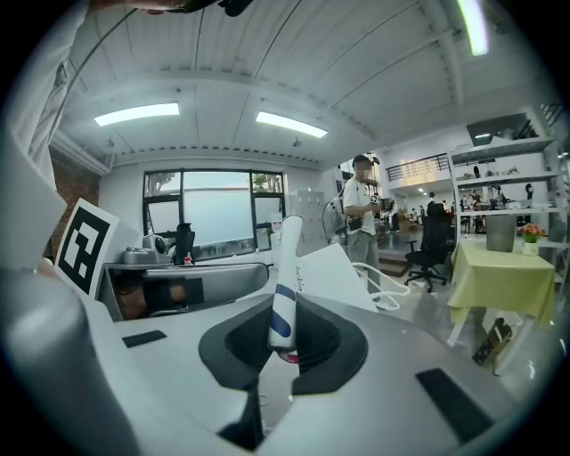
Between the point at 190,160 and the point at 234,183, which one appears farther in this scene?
the point at 234,183

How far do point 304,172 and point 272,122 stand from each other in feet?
7.585

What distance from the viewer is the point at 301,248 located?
3.175 meters

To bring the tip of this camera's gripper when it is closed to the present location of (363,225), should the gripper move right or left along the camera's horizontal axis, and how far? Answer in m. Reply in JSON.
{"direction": "right", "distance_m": 0.757}

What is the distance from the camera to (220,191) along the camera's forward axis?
9.831 ft

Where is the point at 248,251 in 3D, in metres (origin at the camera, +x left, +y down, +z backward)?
(0.935, 0.593, -3.300)

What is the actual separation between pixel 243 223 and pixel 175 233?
1.609 metres

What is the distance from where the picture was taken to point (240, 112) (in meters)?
1.662

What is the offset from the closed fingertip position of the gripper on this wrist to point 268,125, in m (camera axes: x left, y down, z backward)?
(0.307, -1.893, -1.952)

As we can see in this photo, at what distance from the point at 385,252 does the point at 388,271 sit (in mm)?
662

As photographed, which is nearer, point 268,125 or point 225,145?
point 268,125

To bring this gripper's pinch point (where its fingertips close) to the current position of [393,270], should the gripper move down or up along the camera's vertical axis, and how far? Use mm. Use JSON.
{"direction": "down", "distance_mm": 674}

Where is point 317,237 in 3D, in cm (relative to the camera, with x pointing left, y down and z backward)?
(-80.3, 23.8, -338.9)

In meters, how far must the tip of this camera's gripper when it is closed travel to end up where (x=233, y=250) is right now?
3.321

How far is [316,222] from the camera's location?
3.386 m

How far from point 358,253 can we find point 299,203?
84.88 inches

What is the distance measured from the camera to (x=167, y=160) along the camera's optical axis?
2.202 meters

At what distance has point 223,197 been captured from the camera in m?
3.040

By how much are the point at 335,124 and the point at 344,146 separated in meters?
0.979

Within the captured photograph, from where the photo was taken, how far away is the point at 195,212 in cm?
272.5

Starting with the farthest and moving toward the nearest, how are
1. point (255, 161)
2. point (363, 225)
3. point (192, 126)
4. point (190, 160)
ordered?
point (255, 161), point (190, 160), point (192, 126), point (363, 225)

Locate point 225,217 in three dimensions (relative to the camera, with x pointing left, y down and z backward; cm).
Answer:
(144.3, -24.7, -306.5)

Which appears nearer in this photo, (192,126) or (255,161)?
(192,126)

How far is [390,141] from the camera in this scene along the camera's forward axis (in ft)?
6.834

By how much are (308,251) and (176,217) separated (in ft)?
10.384

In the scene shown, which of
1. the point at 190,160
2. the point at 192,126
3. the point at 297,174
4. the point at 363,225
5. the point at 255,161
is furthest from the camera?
the point at 297,174

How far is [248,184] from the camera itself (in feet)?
10.808
